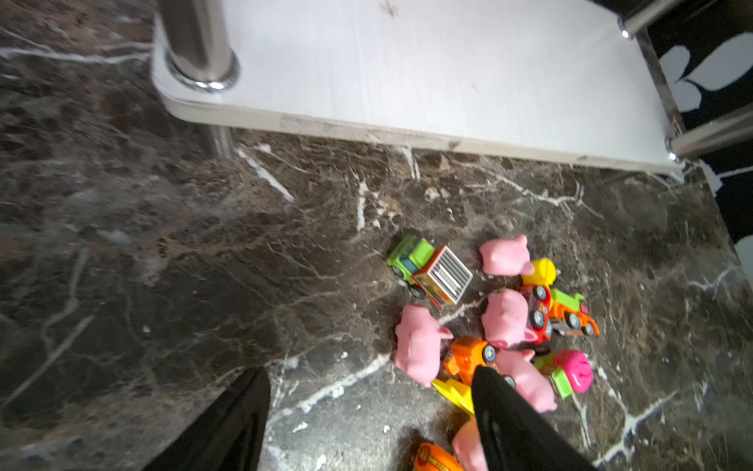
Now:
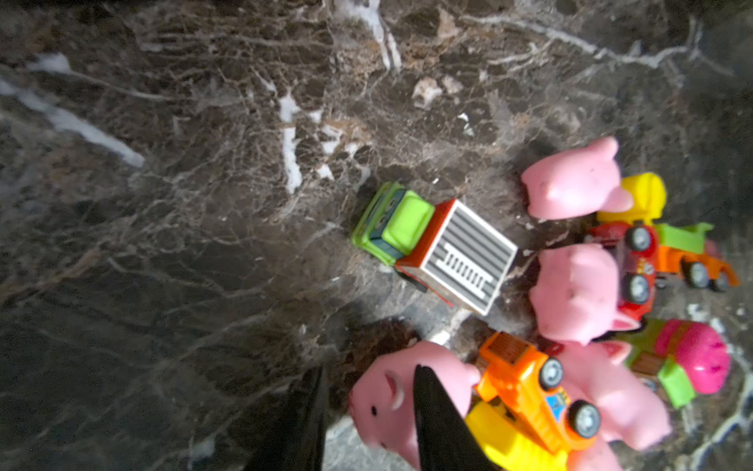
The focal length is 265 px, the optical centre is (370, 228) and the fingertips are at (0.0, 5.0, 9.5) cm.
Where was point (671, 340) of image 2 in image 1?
[560, 358]
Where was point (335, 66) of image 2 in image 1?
[388, 172]
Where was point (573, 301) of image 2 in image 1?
[502, 317]
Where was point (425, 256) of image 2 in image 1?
[430, 268]
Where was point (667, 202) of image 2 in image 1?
[566, 283]
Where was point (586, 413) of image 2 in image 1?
[508, 379]
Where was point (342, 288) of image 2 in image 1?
[377, 288]
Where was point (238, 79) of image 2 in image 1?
[342, 170]
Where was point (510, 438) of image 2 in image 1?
[465, 389]
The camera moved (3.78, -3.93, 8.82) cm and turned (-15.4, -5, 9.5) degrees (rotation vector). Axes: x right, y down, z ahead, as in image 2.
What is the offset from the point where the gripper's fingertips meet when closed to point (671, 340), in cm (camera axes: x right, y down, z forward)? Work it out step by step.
In image 1: (560, 358)
Lens distortion: small
With the camera's turn undone = (560, 358) rotated by (15.4, 5, -9.5) degrees = (594, 251)
Disparity in y = 251 - 340 = -89 px
Pixels from centre = 251 - 228 = 23 px
Depth = (focal length * move down - pixels from centre * move ahead) / disparity = (265 * (-3.93) - 23 * 8.82) / (-89) = (-1041.45 - 202.86) / (-89) = -1244.31 / (-89) = 14.0 cm
Right of the camera ≈ 16.0 cm
Down from the camera ≈ 5.5 cm
Offset = (right, down, depth) - fingertips = (16.0, 5.5, 14.0) - (0.0, 5.0, 9.5) = (16.0, 0.5, 4.5) cm
Between the fingers? no
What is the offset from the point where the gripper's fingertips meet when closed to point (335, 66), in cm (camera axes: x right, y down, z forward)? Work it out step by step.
In image 1: (388, 172)
Lens distortion: small
With the camera's turn undone = (388, 172) rotated by (15.4, 5, -9.5) degrees = (398, 86)
Disparity in x = 398 - 335 = 63 px
Pixels from centre = 398 - 370 = 28 px
Depth = (focal length * move right - pixels from centre * move ahead) / disparity = (265 * 3.78 - 28 * 8.82) / 63 = (1001.7 - 246.96) / 63 = 754.74 / 63 = 12.0 cm
Right of the camera ≈ -1.6 cm
Down from the camera ≈ -6.9 cm
Offset = (right, down, depth) - fingertips = (-1.6, -6.9, 12.0) - (0.0, 5.0, 9.5) = (-1.6, -11.9, 2.5) cm
Between the fingers? no
